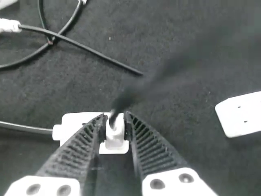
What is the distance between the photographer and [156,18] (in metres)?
0.190

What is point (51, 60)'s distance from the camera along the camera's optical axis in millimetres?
167

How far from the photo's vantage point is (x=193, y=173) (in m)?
0.079

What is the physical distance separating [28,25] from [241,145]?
0.219 meters

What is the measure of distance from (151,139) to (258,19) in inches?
7.46

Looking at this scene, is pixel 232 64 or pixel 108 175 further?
pixel 232 64

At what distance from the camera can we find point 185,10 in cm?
19.5

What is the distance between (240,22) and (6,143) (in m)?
0.245

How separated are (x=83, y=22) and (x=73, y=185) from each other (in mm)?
154

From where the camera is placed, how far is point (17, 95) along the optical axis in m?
0.155

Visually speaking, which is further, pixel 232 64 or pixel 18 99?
pixel 232 64

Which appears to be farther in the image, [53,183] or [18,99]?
[18,99]

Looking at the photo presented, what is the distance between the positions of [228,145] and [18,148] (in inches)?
6.57

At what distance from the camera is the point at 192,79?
17.1cm

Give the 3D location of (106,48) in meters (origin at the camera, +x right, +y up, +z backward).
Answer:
(-0.021, 0.044, -0.175)

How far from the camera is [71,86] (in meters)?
0.160

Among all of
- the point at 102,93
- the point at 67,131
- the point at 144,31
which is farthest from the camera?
the point at 144,31

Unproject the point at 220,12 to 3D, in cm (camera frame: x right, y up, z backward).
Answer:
(9.8, 8.7, -19.7)

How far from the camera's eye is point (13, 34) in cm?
17.3

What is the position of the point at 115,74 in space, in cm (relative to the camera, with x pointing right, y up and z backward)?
(-1.2, 1.8, -16.7)

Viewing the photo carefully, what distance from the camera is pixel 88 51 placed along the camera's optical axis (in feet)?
0.565

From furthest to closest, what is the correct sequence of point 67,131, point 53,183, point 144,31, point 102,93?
1. point 144,31
2. point 102,93
3. point 67,131
4. point 53,183

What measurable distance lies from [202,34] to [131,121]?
12.5 cm
